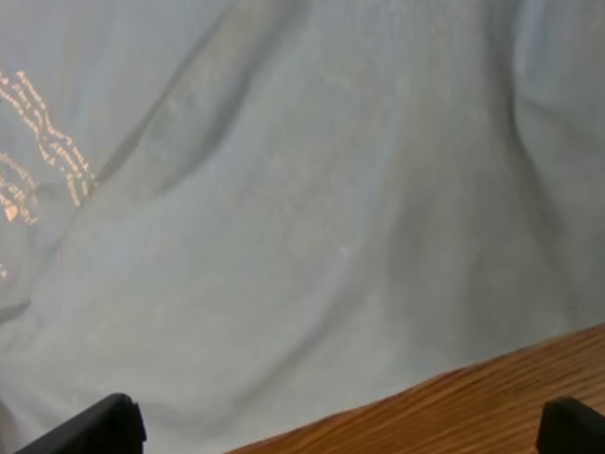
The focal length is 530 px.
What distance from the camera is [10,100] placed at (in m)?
0.269

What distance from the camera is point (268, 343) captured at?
0.733 feet

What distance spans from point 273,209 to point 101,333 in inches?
5.86

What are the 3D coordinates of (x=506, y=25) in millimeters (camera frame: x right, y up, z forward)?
(53, 53, 134)

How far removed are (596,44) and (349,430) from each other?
6.56 inches

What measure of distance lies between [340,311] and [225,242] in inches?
2.20

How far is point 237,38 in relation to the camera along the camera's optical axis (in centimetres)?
18.3

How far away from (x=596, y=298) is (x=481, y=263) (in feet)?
0.109

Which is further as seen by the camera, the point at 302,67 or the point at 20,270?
the point at 20,270

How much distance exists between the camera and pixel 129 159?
23.4 centimetres

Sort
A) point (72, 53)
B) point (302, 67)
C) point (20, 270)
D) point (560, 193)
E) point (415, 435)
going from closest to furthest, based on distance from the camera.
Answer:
point (560, 193) → point (302, 67) → point (415, 435) → point (72, 53) → point (20, 270)

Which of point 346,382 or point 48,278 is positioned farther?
point 48,278

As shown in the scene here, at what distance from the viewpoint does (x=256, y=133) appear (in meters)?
0.192

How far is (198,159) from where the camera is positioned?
0.211 meters

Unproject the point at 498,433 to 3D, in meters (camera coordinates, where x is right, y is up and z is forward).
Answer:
(0.068, -0.071, 0.177)

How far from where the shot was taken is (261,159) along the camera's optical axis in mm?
194

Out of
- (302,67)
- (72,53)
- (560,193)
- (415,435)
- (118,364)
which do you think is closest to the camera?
(560,193)

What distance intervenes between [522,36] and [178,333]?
19.6 cm

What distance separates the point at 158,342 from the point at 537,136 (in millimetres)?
202

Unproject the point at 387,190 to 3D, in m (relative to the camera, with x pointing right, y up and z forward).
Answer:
(0.028, 0.012, 0.170)

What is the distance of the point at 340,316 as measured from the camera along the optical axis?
0.645 ft

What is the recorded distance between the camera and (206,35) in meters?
0.190

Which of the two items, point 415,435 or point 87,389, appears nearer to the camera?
point 415,435
